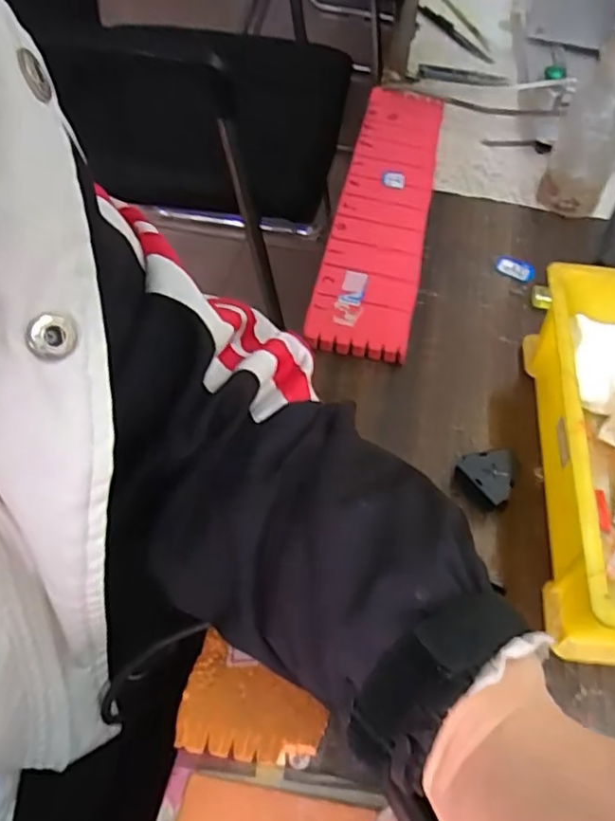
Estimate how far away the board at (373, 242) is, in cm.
53.9
